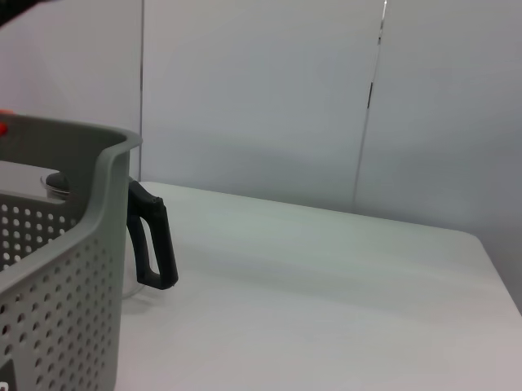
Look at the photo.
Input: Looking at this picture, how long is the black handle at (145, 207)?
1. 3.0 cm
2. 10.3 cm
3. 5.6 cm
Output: 2. 10.3 cm
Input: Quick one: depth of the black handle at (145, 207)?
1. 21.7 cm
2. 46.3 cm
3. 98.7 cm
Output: 2. 46.3 cm
